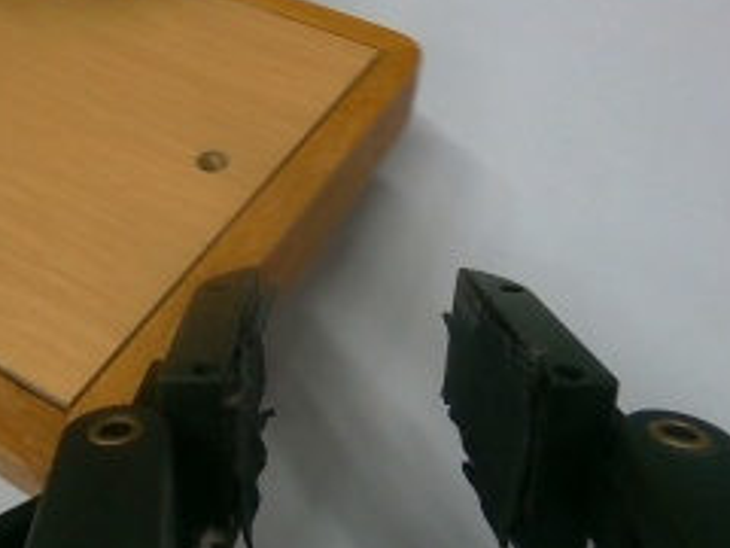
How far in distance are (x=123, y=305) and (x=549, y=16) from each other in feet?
0.578

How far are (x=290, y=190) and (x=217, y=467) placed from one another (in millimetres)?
50

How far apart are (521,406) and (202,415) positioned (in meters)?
0.036

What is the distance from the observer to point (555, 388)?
2.84 inches

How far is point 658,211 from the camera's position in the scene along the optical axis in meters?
0.175

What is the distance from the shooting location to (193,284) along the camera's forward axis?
9.3 centimetres

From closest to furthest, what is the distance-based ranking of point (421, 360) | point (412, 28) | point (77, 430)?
point (77, 430)
point (421, 360)
point (412, 28)

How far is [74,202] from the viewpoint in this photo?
10.0 cm

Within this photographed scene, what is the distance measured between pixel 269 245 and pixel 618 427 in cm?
5.2

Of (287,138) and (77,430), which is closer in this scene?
(77,430)

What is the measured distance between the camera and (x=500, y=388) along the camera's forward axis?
8.4 centimetres

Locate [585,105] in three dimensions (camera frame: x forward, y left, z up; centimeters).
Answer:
(19.5, -6.1, 4.7)

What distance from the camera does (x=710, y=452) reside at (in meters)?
0.069

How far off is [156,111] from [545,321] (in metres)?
0.080

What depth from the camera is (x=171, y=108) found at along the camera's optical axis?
0.122m

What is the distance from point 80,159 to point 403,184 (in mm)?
89

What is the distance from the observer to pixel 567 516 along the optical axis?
0.077 metres

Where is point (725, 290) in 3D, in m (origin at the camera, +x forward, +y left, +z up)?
(0.163, -0.083, -0.004)

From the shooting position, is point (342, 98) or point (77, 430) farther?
point (342, 98)

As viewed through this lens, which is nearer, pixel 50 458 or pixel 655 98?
pixel 50 458

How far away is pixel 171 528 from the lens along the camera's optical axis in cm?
5.4

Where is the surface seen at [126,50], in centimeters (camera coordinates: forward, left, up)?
(13.6, 5.1, 4.7)

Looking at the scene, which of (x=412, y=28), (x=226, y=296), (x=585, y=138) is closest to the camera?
(x=226, y=296)
